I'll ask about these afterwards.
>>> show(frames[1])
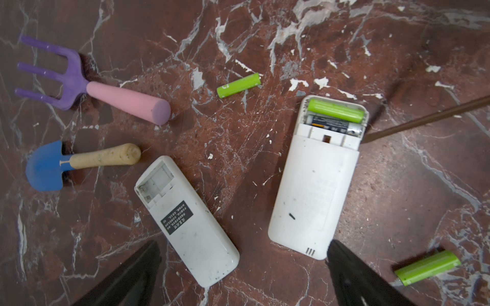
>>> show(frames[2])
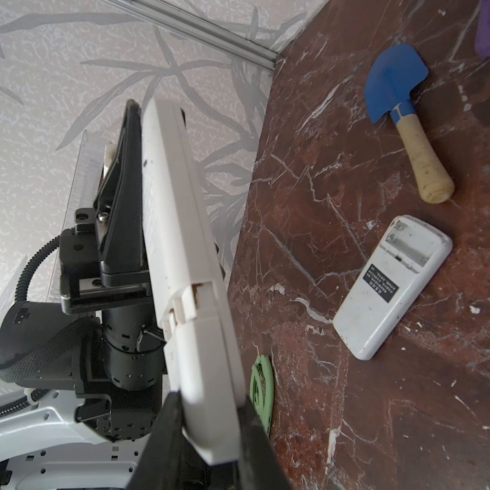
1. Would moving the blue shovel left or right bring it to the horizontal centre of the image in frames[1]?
right
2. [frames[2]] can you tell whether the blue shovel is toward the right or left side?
right
